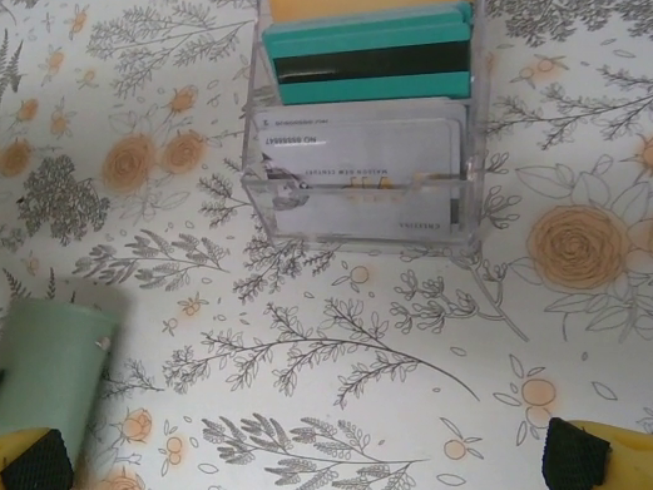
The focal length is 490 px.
Depth of the surface at (281, 410) from the viewer in centimetres? Tell me briefly.
Roughly 23.5 cm.

does the credit cards at (366, 63) sit further than 9 cm away from the lens
yes

Work out how much farther the surface at (29, 227) lies from the camera than the surface at (582, 224) does. [centimetres] Answer in a sentence.
It's 10.2 cm deeper.

